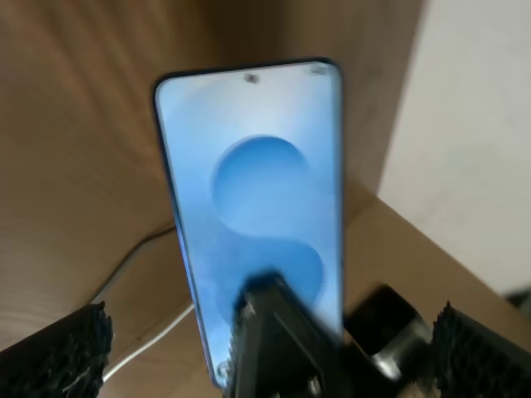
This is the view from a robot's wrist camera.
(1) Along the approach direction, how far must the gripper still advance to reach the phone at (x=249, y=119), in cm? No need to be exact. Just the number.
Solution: 7
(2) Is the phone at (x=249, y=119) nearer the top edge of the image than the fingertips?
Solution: yes
